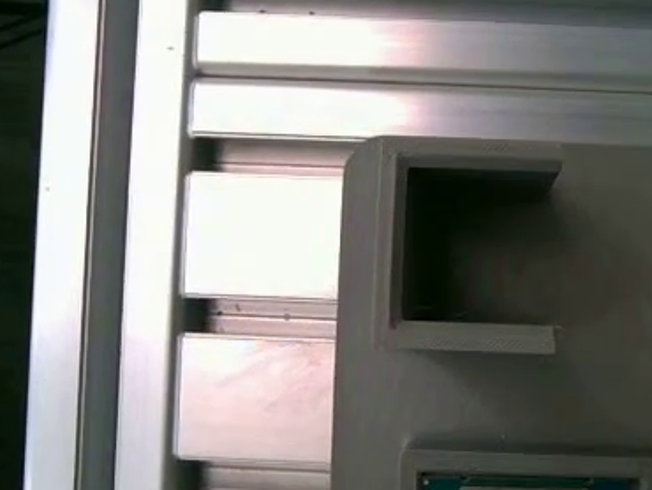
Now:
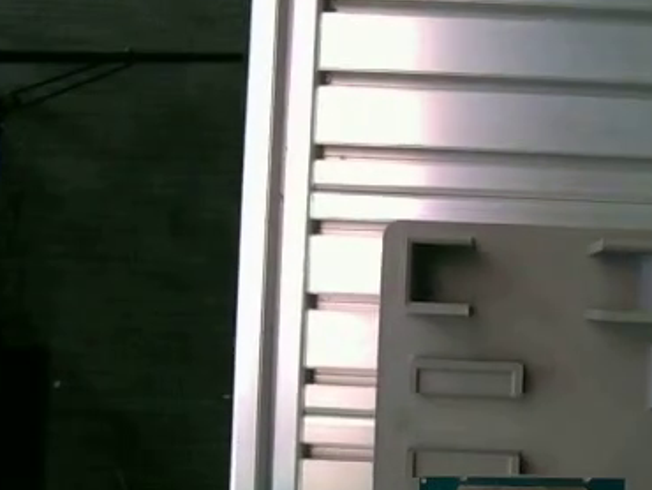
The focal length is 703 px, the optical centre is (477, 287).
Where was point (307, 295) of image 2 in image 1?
[183, 299]
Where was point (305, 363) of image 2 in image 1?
[176, 447]
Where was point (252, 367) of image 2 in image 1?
[63, 454]
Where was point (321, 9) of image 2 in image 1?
out of view
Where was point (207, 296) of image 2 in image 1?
hidden
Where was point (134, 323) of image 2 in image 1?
hidden
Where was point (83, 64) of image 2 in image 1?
[15, 22]
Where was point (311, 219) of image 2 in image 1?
[190, 139]
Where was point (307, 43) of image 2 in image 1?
out of view
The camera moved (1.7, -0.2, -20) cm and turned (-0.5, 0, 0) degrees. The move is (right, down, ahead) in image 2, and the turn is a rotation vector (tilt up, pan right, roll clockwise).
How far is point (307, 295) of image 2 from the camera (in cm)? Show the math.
Match in image 1: (183, 299)
Lens distortion: small
With the camera's turn undone = (183, 299) rotated by (0.5, 0, 0) degrees = (183, 293)
Parallax in x = 183 − 307 = -124 px
Pixels from centre = 183 − 477 = -294 px
Depth = (focal length × move right − pixels from centre × move ahead) ÷ parallax = (703 × 1.7 − (-294) × (-20)) ÷ (-124) = (1195.1 − 5880) ÷ (-124) = -4684.9 ÷ (-124) = 37.8 cm
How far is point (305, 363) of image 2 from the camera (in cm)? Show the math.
Match in image 1: (176, 447)
Lens distortion: small
With the camera's turn undone = (176, 447) rotated by (0.5, 0, 0) degrees = (177, 441)
Parallax in x = 177 − 305 = -128 px
Pixels from centre = 177 − 477 = -300 px
Depth = (focal length × move right − pixels from centre × move ahead) ÷ parallax = (703 × 1.7 − (-300) × (-20)) ÷ (-128) = (1195.1 − 6000) ÷ (-128) = -4804.9 ÷ (-128) = 37.5 cm
